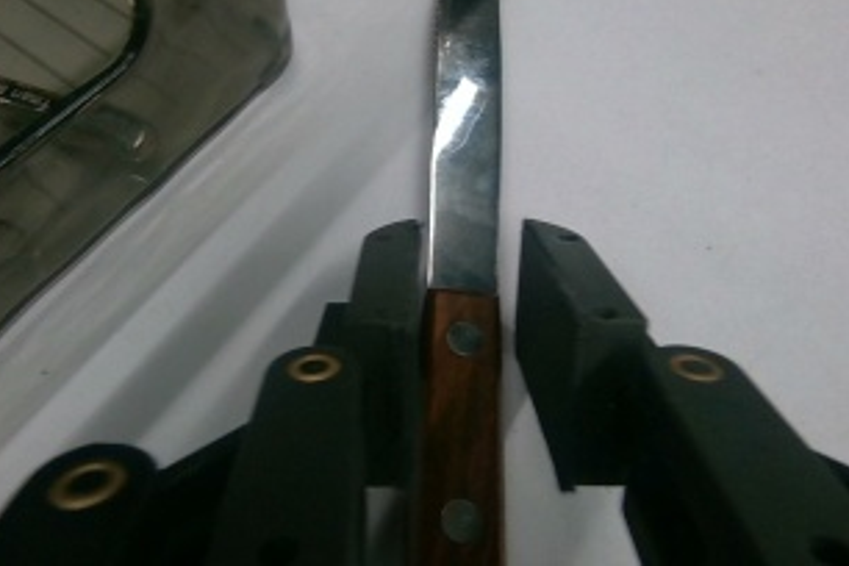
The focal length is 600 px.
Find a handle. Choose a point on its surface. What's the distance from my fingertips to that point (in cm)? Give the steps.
Where the fingertips would meet: at (467, 273), depth ≈ 11.4 cm
Handle: at (459, 531), depth ≈ 7.6 cm
Ahead = object depth − fingertip depth = 7.6 − 11.4 = -3.8 cm
Right of the fingertips ≈ -0.4 cm
Down from the fingertips ≈ 3.0 cm
Distance = √(ahead² + right² + down²) = √((-3.8)² + (-0.4)² + 3.0²) = 4.9 cm
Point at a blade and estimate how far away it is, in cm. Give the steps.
Location: (467, 137)
Edge pixels: (436, 101), (497, 103)
Apparent size = √((497 − 436)² + (103 − 101)²) = 61 px
Real size ≈ 1.2 cm
Distance from the camera = focal length × real size ÷ apparent size = 600 × 1.2 ÷ 61 = 11.8 cm
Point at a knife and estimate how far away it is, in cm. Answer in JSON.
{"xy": [459, 464], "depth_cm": 8.0}
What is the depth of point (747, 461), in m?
0.054
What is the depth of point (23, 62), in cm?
12.9
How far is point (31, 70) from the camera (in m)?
0.129
